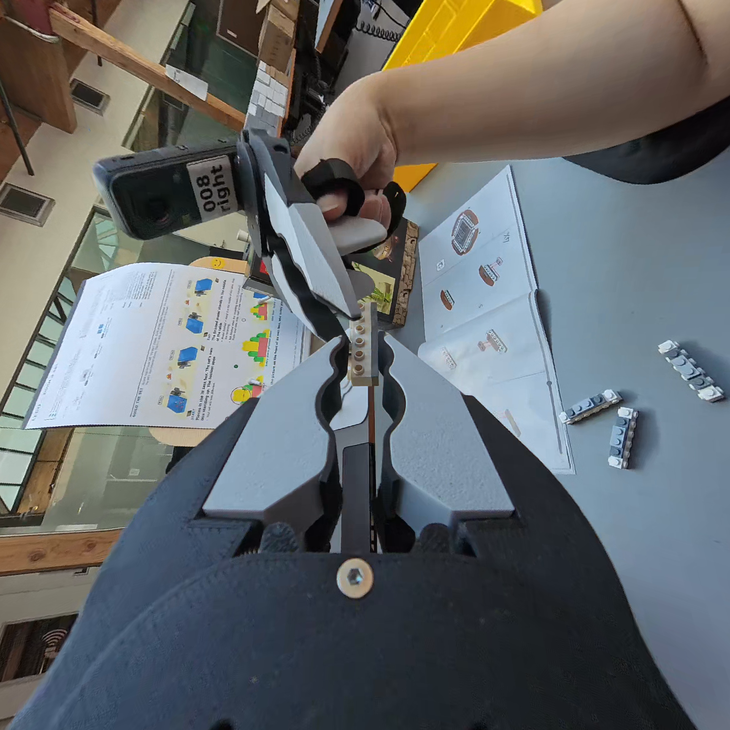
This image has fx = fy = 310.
Report the depth value at the table at <651, 237>. Measure in m. Leave out the unit.
0.263
Which object, the long one-stud-wide lego strip at <363, 355> or the printed sheet at <158, 343>, has more distance to the camera?
printed sheet
Depth to the surface at <175, 513>, please. Measure in m. Leave out the unit.
0.064
What's the camera's distance to the open instruction booklet at <486, 316>? Measure in m. Leave out the unit.
0.381
Nearer to camera: the surface at <565, 24>, or the surface at <589, 359>?
surface at <565, 24>
Estimate the camera's range to the surface at <395, 364>. Measure in m. Leave out the unit.
0.110
Quick one: the surface at <300, 370> nearer the lens than the surface at <279, 7>? (yes/no)
yes
Depth reading at the surface at <19, 602>? Measure in m. Leave out the unit.
2.931
